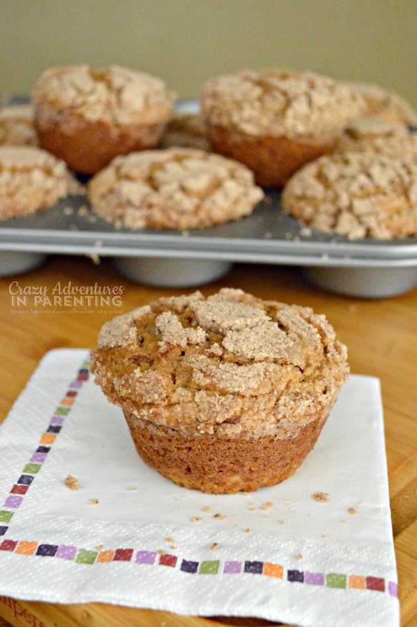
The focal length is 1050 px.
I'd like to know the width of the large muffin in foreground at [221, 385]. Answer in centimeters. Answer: 8.4 cm
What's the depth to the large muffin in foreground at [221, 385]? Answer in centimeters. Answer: 34.8 cm
